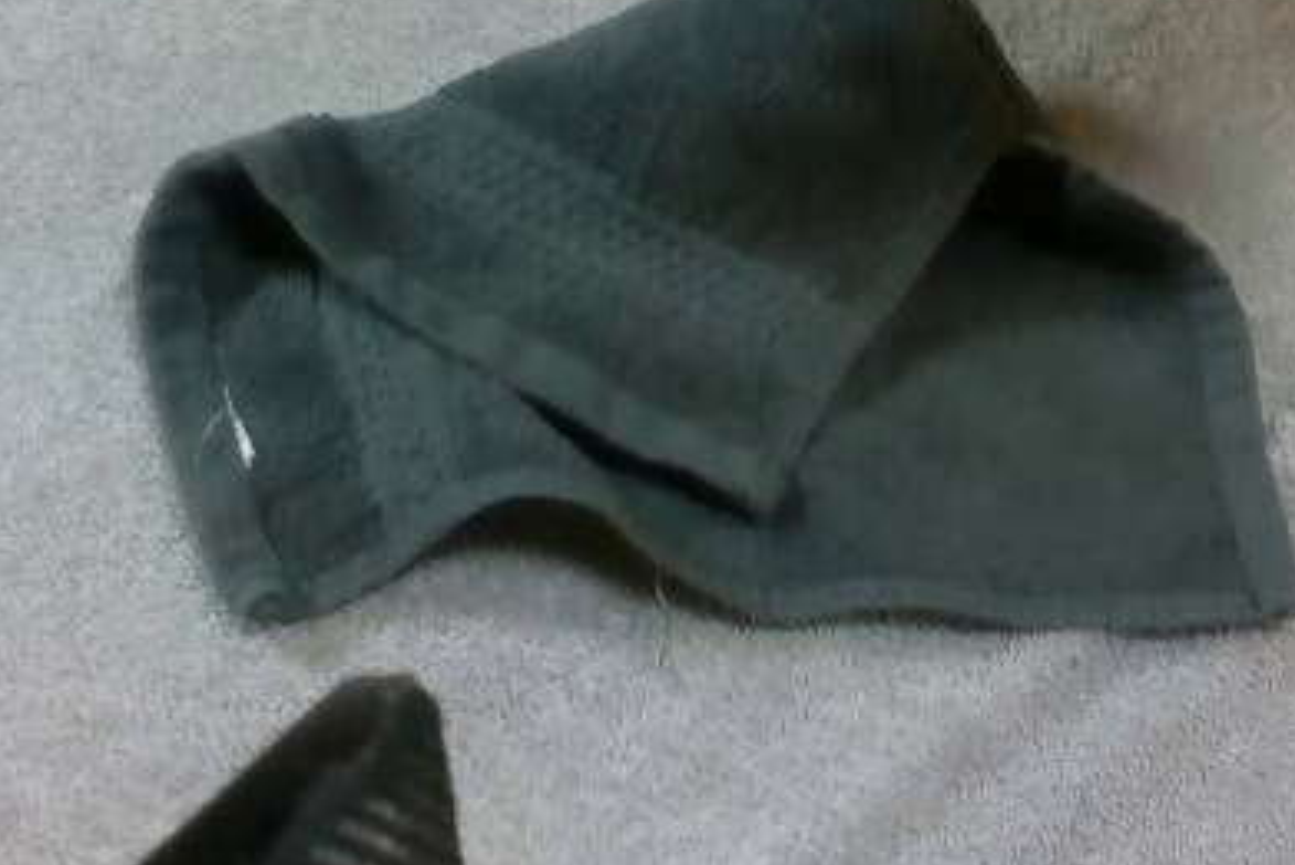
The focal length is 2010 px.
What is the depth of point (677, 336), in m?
0.480
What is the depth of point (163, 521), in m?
0.447
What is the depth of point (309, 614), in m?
0.439
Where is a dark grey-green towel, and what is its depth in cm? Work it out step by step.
Pixel: (746, 270)
Endpoints: (137, 258), (1220, 270)
Span in pixels = √((1220 − 137)² + (270 − 258)²) = 1083 px
Physical span ≈ 27.0 cm
Distance from the camera = focal length × physical span / span in pixels = 2010 × 27.0 / 1083 = 50.1 cm
